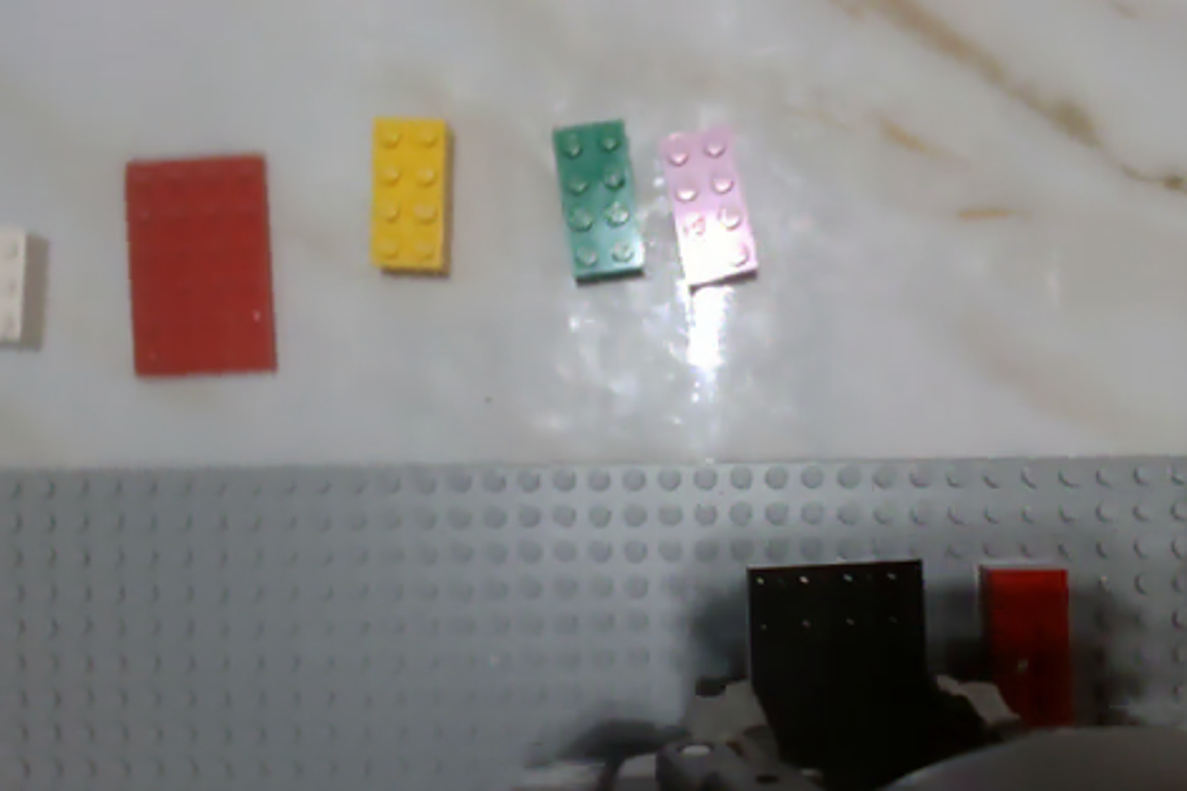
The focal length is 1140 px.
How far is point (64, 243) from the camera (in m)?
0.26
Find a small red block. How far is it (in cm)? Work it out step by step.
Position in the image: (197, 200)
Opposite edges: (194, 158), (206, 375)
Size in pixels = sqrt((206 - 194)^2 + (375 - 158)^2) = 217 px
Physical size ≈ 4.9 cm
Distance = focal length * physical size / size in pixels = 1140 * 4.9 / 217 = 25.7 cm
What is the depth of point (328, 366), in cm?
26.1
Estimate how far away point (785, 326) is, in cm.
25.6
